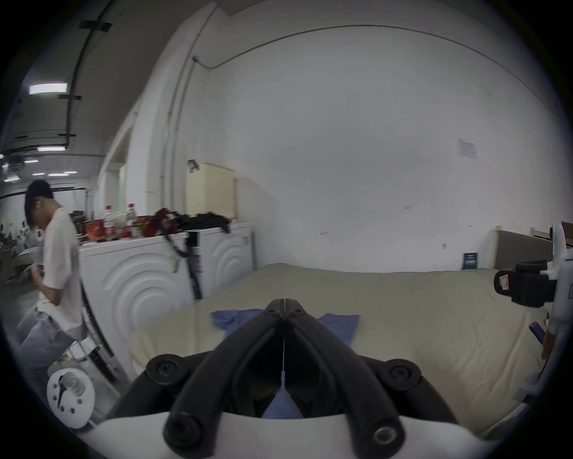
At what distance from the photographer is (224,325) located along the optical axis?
0.542 m

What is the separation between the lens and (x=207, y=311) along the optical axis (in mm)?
633

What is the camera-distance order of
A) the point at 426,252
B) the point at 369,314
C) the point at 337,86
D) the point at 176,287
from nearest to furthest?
the point at 369,314 < the point at 176,287 < the point at 426,252 < the point at 337,86

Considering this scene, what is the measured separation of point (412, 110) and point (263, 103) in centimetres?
135.9

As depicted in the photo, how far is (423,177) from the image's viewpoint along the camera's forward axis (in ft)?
3.118

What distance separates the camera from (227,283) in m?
1.090

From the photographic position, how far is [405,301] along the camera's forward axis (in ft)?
2.069

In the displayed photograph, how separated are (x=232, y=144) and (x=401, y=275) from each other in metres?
1.865

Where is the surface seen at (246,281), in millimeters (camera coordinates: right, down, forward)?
(-252, 315, 995)

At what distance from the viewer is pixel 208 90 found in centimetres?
160.8

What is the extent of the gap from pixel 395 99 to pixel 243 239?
1.720 m

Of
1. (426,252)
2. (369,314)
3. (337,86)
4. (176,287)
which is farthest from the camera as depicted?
(337,86)

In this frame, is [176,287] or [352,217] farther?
[352,217]

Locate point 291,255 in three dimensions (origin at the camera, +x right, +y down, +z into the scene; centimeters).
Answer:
(3.7, 21.3, 140.6)

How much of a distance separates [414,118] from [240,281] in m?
1.778

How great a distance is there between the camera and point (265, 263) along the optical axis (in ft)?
4.966

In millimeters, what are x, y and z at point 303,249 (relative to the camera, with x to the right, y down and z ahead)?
(131, 160, 1363)

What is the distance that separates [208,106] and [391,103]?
6.651 ft

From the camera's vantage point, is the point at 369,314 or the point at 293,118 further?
the point at 293,118

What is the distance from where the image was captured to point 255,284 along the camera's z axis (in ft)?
3.130

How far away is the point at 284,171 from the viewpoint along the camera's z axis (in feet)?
4.461

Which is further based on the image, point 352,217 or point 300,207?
point 300,207

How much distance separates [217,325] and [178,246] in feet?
1.487
